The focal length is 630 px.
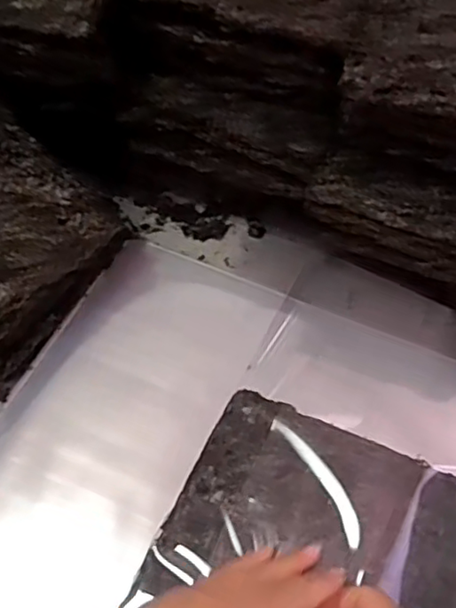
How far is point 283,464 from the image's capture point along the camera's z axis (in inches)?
15.42

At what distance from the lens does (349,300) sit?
56.2cm

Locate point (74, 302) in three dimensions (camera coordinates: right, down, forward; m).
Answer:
(-0.132, 0.004, 0.553)

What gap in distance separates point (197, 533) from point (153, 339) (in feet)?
0.695

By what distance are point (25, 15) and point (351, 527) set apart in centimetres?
44.2

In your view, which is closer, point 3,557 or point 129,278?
point 3,557

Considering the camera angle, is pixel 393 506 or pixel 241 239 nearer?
pixel 393 506

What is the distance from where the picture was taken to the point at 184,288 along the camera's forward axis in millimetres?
575

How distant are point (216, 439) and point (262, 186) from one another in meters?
0.250

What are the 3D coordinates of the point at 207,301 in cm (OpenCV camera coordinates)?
(-1.8, 0.3, 57.2)

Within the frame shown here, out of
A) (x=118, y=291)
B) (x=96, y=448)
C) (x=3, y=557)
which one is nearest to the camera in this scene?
(x=3, y=557)

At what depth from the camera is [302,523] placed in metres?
0.369

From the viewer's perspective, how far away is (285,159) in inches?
20.88

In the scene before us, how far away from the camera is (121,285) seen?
1.875 ft

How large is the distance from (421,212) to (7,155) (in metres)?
0.341

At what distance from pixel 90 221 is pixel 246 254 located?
0.148 metres

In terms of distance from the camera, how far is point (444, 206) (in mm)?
481

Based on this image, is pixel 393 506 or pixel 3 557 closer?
pixel 393 506

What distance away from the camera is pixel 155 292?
0.571 m

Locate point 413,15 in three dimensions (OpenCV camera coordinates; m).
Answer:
(0.127, -0.191, 0.463)

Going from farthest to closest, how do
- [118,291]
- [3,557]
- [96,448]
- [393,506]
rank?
1. [118,291]
2. [96,448]
3. [3,557]
4. [393,506]

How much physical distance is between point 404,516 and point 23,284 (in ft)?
1.071

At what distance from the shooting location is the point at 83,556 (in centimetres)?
47.2
